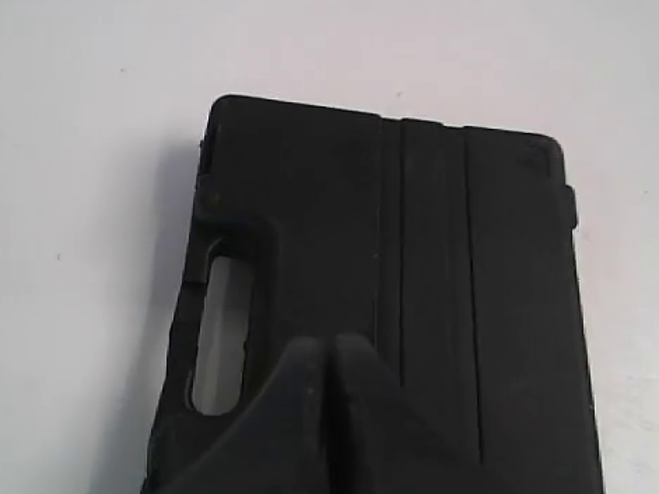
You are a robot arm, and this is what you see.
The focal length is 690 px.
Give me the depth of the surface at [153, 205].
43.0 centimetres
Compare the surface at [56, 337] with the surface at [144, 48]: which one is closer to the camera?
the surface at [56, 337]
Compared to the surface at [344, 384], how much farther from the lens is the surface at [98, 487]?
25.9 centimetres
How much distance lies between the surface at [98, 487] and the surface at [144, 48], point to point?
28.9 centimetres
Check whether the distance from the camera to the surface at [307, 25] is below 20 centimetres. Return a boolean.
false
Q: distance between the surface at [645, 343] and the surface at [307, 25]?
32.0 centimetres
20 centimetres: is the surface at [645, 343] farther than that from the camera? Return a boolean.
true
